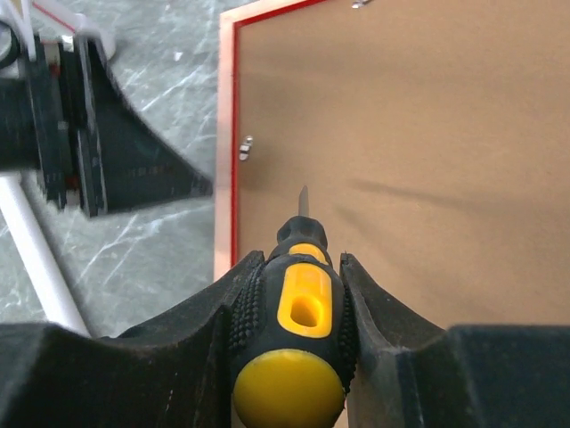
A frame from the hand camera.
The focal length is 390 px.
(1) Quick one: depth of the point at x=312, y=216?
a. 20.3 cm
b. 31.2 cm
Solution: b
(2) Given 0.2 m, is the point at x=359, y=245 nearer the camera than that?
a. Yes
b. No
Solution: b
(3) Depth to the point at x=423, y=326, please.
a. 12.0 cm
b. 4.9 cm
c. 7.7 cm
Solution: c
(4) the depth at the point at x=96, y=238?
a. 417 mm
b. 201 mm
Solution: a
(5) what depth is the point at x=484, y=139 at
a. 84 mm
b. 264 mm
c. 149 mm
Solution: b
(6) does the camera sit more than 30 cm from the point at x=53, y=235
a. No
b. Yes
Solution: b
